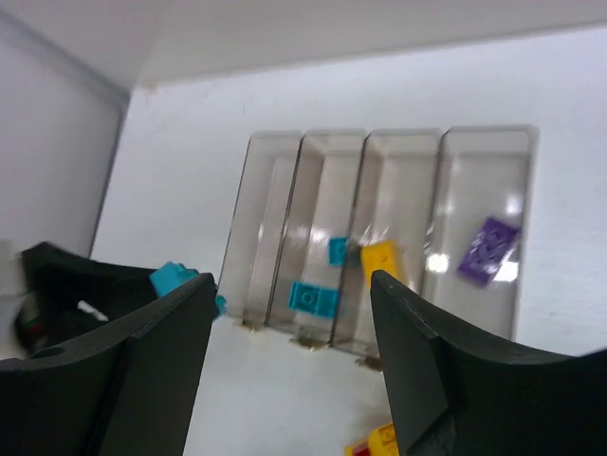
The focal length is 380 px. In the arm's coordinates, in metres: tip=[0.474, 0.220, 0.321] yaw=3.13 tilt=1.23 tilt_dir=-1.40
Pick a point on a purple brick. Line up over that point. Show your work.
Purple brick: at (496, 239)
Where the gripper would land: (429, 323)
Gap right in the image: about 0.075 m
Gap up in the image: about 0.072 m
Image right, in the arm's axes = (cos(yaw), sin(yaw)) = (cos(3.13), sin(3.13)) = (-1.000, 0.012)
Image up, in the arm's axes = (-sin(yaw), cos(yaw)) = (-0.012, -1.000)
Move = gap right * image right + gap up * image up = 0.075 * (-1.000, 0.012) + 0.072 * (-0.012, -1.000) = (-0.076, -0.071) m
New position = tip + move = (0.474, 0.220) + (-0.076, -0.071) = (0.398, 0.149) m
Length of the move = sqrt((-0.076)^2 + (-0.071)^2) = 0.104 m
Lined up before the move (within 0.02 m)? 0.104 >= 0.02, so no
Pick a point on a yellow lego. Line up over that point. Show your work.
Yellow lego: at (382, 256)
Where the gripper would land: (429, 323)
Gap right in the image: about -0.032 m
Gap up in the image: about 0.066 m
Image right, in the arm's axes = (cos(yaw), sin(yaw)) = (cos(3.13), sin(3.13)) = (-1.000, 0.012)
Image up, in the arm's axes = (-sin(yaw), cos(yaw)) = (-0.012, -1.000)
Move = gap right * image right + gap up * image up = -0.032 * (-1.000, 0.012) + 0.066 * (-0.012, -1.000) = (0.031, -0.066) m
New position = tip + move = (0.474, 0.220) + (0.031, -0.066) = (0.505, 0.154) m
Length of the move = sqrt(0.031^2 + (-0.066)^2) = 0.073 m
Lined up before the move (within 0.02 m)? 0.073 >= 0.02, so no
